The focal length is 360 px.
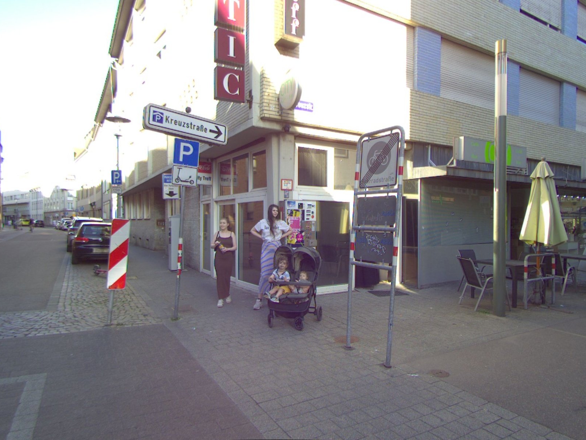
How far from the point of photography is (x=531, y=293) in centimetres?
693

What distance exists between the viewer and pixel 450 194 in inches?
355

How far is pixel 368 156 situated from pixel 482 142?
533cm

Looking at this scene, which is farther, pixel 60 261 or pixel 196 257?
pixel 60 261

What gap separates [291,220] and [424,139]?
13.1ft

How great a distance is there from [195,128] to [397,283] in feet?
18.5

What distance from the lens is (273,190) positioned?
22.4 feet

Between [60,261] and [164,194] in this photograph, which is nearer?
[164,194]

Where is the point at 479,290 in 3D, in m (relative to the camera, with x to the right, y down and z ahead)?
(3.82, 1.39, 7.54)

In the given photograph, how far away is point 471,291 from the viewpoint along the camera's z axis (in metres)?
7.81

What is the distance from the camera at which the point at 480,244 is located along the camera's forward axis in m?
9.76

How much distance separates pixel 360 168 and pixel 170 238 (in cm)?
780

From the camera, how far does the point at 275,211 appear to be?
6294mm

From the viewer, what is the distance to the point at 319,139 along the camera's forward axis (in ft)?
24.8

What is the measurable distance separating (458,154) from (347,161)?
460cm

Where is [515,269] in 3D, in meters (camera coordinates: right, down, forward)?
(4.65, 1.00, 7.75)

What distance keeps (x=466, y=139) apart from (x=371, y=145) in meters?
4.82

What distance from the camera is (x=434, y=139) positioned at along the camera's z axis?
8.66 metres

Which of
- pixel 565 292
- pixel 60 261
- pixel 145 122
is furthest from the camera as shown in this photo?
pixel 60 261

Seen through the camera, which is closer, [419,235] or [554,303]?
[554,303]

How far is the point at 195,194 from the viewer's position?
10680 mm

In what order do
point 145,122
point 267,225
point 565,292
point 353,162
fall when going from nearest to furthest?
point 353,162 < point 145,122 < point 267,225 < point 565,292

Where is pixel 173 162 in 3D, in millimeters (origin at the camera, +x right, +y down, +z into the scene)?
(-1924, -883, 5748)
